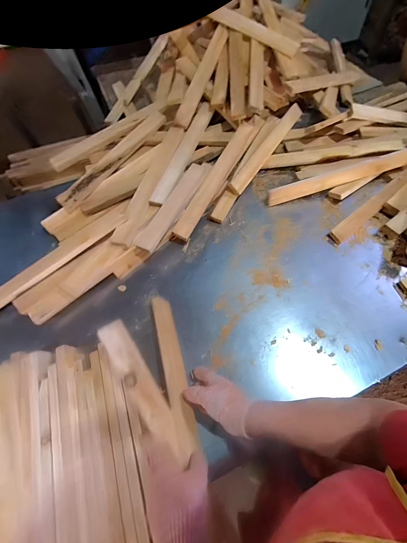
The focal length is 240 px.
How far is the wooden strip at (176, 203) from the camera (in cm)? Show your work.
Edge pixels: (203, 163), (141, 249)
Actual size ≈ 32.8 cm
Size in pixels = √((203 - 141)² + (249 - 163)²) = 106 px
Distance from the camera = focal length · actual size / size in pixels = 240 · 32.8 / 106 = 74.3 cm
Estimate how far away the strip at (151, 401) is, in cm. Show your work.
Edge pixels: (105, 325), (187, 465)
Actual size ≈ 29.6 cm
Size in pixels = √((187 - 105)² + (465 - 325)²) = 162 px
Distance from the camera = focal length · actual size / size in pixels = 240 · 29.6 / 162 = 43.9 cm
